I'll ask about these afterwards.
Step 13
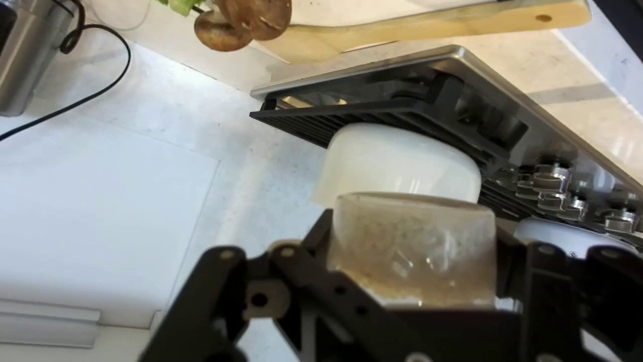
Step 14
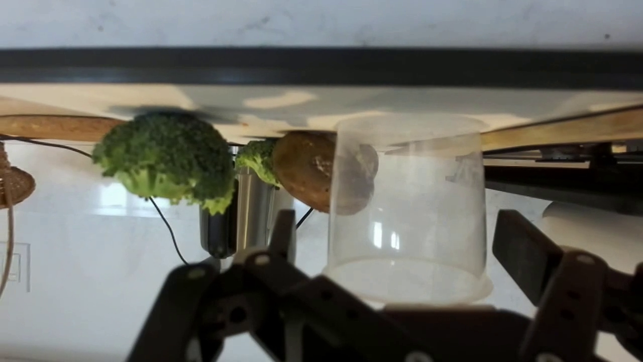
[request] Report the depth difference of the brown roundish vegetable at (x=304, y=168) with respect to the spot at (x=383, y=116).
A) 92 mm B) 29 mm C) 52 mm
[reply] C
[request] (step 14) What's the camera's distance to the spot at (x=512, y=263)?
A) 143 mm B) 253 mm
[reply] A
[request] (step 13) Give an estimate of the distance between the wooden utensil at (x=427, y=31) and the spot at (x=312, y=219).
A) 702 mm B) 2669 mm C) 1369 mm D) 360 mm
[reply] A
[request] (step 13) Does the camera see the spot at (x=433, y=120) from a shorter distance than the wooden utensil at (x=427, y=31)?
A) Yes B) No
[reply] B
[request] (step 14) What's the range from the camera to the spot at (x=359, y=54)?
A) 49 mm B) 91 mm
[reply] B
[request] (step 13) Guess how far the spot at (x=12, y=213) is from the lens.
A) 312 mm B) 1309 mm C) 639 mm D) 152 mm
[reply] C
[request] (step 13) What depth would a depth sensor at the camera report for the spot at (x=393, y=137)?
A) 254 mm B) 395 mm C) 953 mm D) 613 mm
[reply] B
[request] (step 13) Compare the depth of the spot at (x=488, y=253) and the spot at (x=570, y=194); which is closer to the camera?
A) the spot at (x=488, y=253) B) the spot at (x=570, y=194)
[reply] A
